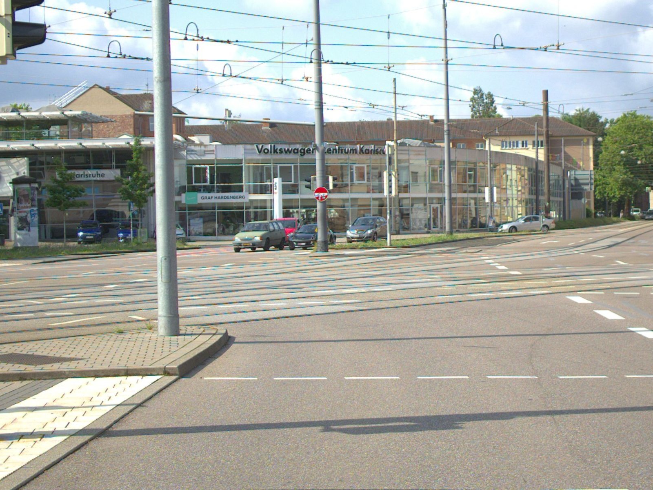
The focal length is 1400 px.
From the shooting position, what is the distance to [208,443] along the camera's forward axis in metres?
9.76

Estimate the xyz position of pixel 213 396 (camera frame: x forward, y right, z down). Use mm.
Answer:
(12210, -982, 1311)

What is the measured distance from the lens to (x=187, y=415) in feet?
36.1

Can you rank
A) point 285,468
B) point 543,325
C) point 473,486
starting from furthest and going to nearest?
point 543,325 → point 285,468 → point 473,486

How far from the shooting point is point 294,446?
31.4 feet

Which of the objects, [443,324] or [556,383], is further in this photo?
[443,324]

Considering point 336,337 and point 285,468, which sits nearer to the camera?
point 285,468

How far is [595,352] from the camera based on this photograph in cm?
1654

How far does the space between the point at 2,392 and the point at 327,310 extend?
35.1 feet

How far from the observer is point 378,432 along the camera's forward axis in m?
10.2

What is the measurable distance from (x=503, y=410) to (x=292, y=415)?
5.80 feet

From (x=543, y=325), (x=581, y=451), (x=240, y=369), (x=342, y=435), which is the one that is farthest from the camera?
(x=543, y=325)

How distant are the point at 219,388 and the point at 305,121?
4609 centimetres

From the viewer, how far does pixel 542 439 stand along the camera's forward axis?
9802mm

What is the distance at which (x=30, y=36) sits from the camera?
9.40 metres

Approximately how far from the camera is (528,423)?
419 inches

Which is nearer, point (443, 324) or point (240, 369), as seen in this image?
point (240, 369)

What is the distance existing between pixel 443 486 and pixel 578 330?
11.7 metres

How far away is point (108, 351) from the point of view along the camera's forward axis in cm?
1518

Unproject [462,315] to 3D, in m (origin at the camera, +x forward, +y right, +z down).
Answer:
(21.75, 2.11, 1.09)

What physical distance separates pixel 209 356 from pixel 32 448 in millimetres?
5359

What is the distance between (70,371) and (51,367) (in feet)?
1.36

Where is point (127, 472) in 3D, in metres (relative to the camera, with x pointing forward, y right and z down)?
(8.65, -1.23, 1.39)
